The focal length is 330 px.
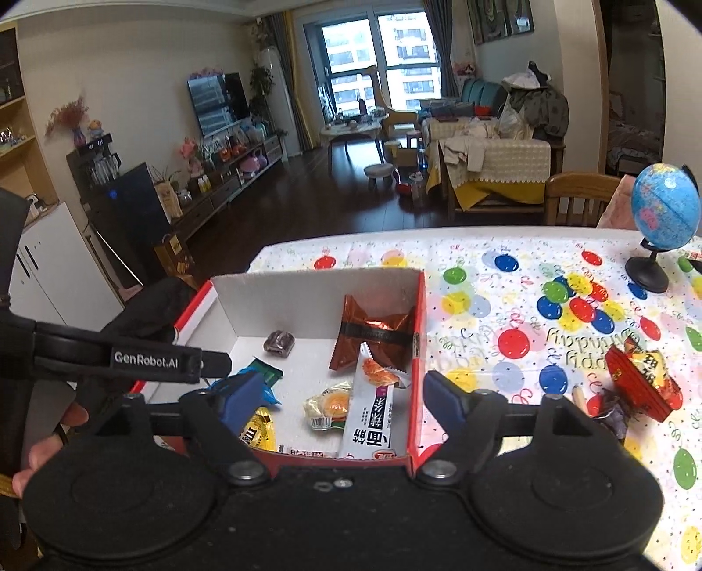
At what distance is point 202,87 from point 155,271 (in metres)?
2.212

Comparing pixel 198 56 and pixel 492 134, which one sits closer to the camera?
pixel 492 134

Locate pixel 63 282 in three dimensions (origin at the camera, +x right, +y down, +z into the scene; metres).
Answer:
(-1.549, -0.095, 1.307)

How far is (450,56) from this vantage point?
11.232 ft

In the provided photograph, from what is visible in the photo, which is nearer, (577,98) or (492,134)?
(577,98)

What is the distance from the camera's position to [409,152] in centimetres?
276.2

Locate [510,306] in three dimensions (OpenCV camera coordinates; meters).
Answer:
(0.232, 0.010, 0.417)

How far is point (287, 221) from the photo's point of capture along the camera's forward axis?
2626 mm

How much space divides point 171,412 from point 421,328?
0.242 meters

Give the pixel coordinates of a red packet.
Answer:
(643,378)

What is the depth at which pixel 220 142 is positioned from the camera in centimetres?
317.5

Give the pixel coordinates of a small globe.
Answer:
(663, 220)

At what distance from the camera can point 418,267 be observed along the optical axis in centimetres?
52.6

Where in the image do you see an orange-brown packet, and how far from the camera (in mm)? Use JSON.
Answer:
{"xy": [373, 334], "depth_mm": 351}

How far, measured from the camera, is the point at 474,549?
3.6 cm

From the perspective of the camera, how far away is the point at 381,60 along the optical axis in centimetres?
374.6

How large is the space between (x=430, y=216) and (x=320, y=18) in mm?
3718

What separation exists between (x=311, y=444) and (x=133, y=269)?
7.313 feet

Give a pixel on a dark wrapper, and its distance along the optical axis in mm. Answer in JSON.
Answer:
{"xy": [612, 413], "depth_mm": 226}

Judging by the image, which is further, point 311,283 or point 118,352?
point 311,283

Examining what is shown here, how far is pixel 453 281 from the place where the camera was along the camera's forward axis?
1.583 feet
